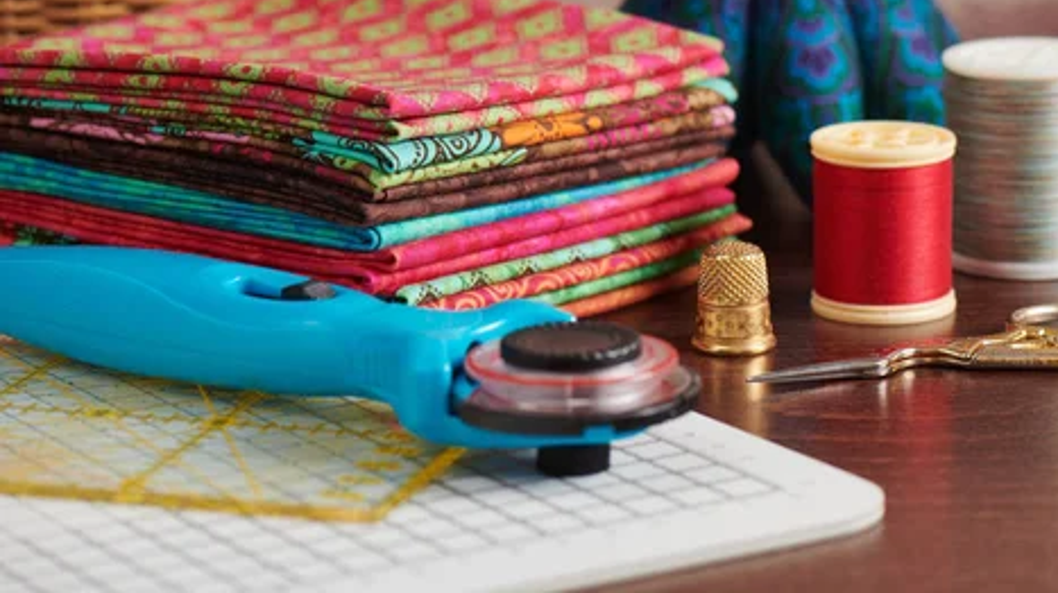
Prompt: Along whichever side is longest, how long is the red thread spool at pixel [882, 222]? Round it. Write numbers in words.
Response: Four centimetres

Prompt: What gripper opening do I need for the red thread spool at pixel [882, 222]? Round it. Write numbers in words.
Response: Three centimetres

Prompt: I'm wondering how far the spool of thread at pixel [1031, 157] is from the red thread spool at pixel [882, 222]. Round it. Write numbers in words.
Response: Five centimetres

